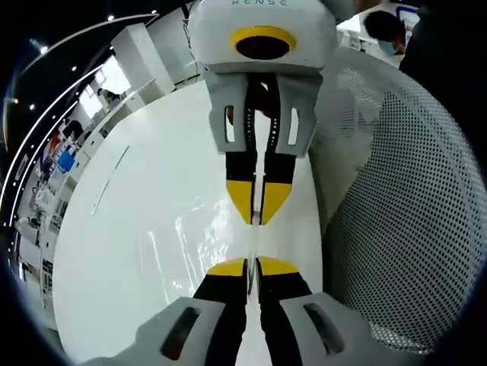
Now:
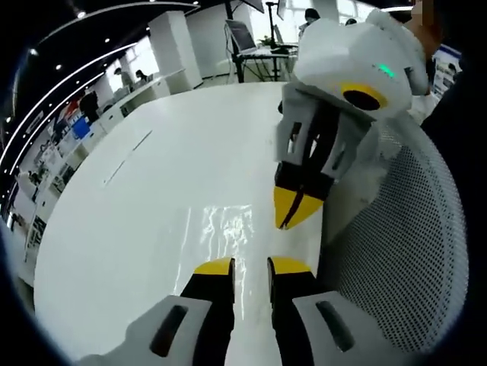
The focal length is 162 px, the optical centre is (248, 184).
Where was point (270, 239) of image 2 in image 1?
[257, 234]
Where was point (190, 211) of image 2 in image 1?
[170, 220]
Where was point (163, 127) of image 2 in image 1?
[137, 140]
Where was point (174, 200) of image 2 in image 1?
[154, 211]
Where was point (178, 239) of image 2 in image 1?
[163, 252]
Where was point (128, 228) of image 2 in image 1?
[118, 250]
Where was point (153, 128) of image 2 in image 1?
[129, 143]
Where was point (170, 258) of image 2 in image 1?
[160, 273]
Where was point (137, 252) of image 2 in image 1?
[129, 273]
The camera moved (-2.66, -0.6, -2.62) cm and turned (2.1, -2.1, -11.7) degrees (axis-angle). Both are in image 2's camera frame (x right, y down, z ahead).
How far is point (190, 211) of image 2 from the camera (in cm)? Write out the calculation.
In image 1: (170, 220)
Lens distortion: too large to triangulate
Estimated depth ≈ 26.3 cm
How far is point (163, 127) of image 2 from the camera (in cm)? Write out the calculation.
In image 1: (137, 140)
Lens distortion: too large to triangulate
Estimated depth ≈ 51.7 cm
